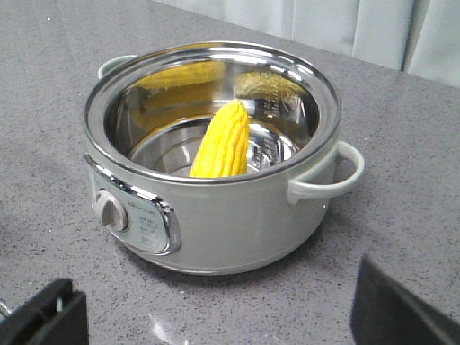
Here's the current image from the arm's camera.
<question>Is the arm lined up on the corn at 222,154, give or take 0.02 m? Return JSON.</question>
<answer>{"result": false}</answer>
<question>Is the pot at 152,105 to the gripper's left or to its right? Return JSON.</question>
<answer>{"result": "left"}</answer>
<question>How much more forward travel do the fingers need to be level with the pot in meters? Return JSON.</question>
<answer>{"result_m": 0.394}</answer>
<question>How far in the gripper's pointing direction does the corn at 222,154 lie beyond the fingertips in meters? Return JSON.</question>
<answer>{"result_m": 0.304}</answer>
